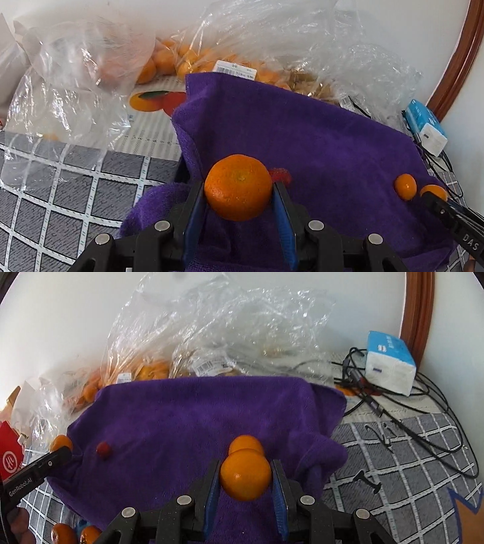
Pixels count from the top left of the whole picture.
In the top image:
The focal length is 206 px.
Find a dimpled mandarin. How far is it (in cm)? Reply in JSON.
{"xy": [238, 187], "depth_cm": 10.2}
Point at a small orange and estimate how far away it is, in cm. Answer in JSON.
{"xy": [405, 186], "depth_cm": 18.7}
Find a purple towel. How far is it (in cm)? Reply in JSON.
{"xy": [325, 143], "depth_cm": 23.8}
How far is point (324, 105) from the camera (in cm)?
24.4
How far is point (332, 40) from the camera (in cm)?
29.0
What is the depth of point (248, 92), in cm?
23.3
